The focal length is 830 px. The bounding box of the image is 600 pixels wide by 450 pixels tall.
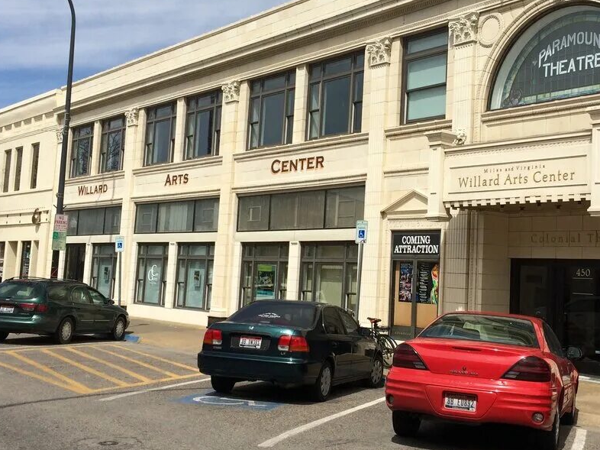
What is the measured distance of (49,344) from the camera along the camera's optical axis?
19.4 m

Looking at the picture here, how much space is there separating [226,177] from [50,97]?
15.7 meters

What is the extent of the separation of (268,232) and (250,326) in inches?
501

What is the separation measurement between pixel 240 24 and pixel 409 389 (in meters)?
19.8

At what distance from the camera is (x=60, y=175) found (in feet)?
80.8

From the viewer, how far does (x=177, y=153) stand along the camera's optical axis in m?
29.3

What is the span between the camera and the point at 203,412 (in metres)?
10.8

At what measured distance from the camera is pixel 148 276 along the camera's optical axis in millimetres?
30352

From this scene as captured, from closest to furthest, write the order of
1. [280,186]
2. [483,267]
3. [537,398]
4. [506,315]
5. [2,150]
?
[537,398], [506,315], [483,267], [280,186], [2,150]

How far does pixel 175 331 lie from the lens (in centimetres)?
2448

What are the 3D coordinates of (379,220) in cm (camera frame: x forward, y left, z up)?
(2020, -193, 11)

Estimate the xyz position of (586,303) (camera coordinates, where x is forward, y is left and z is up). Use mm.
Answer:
(16232, -5716, -1575)

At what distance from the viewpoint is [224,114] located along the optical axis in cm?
2677

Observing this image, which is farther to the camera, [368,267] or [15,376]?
[368,267]

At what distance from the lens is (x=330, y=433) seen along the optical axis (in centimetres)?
959

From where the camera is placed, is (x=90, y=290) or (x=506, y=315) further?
(x=90, y=290)

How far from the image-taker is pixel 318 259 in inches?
889

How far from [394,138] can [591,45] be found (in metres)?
5.62

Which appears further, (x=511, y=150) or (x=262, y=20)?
(x=262, y=20)

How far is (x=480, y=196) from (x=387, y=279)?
4.72 m

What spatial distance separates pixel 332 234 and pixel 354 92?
3.83 m

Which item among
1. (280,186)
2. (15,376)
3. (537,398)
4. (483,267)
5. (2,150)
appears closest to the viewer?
(537,398)

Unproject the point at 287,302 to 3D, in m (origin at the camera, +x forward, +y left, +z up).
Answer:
(12.66, 0.18, -1.17)
